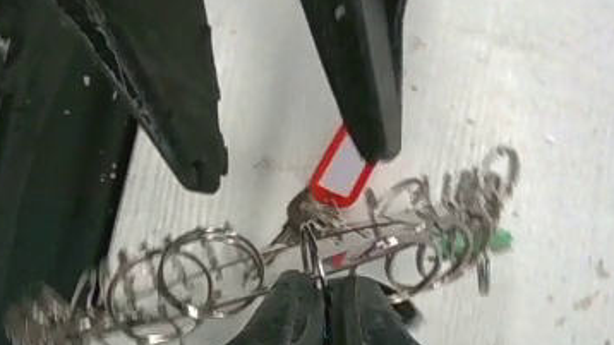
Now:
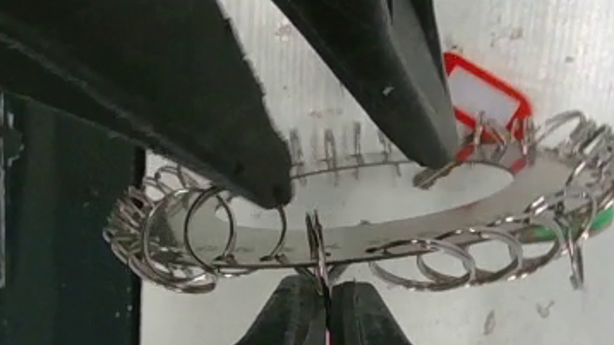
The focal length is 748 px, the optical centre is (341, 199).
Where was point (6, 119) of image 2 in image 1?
out of view
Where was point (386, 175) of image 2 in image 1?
hidden
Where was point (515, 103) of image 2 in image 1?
hidden
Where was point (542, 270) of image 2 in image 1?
out of view
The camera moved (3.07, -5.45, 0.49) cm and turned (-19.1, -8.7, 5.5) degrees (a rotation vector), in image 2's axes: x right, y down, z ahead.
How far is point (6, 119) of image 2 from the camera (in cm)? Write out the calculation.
Same point in image 1: out of view, so can't triangulate
Estimated depth ≈ 33.1 cm
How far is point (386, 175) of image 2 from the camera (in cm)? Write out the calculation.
Same point in image 1: hidden, so can't triangulate
Estimated depth ≈ 31.0 cm
